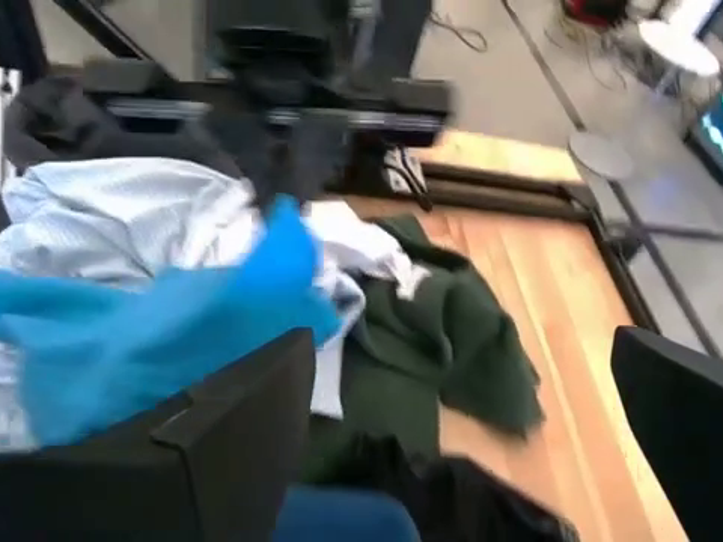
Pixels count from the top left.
Operator here: in the gripper camera, should I jog up or down to aim at the black garment at (x=466, y=506)? -> down
How far must you still advance to be level with the black garment at (x=466, y=506)? [cm] Digits only. -> 21.1
After a 10 centimeters push forward along its pointing axis, is the end effector still shy of the green cloth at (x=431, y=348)? -> yes
